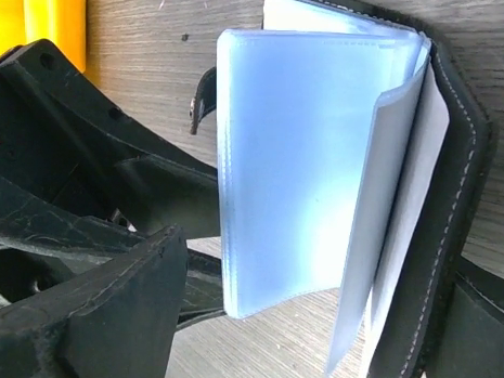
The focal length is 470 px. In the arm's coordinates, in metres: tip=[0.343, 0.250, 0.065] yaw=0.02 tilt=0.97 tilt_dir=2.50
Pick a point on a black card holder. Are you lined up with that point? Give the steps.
Black card holder: pixel (412, 330)
Where the gripper would land if it went straight down: (396, 200)
Offset right in the image ~ 0.052 m
Offset up in the image ~ -0.001 m
Image right, in the arm's axes = (cos(yaw), sin(yaw)) = (cos(0.02), sin(0.02)) = (1.000, 0.020)
Image up, in the arm's axes = (-sin(yaw), cos(yaw)) = (-0.020, 1.000)
Move = offset right * image right + offset up * image up = 0.052 * (1.000, 0.020) + (-0.001) * (-0.020, 1.000) = (0.052, 0.000) m
New position = tip + move = (0.343, 0.250) + (0.052, 0.000) = (0.395, 0.250) m
Distance to move = sqrt(0.052**2 + 0.000**2) = 0.052 m
Lined up (within 0.02 m)? 0.052 >= 0.02, so no
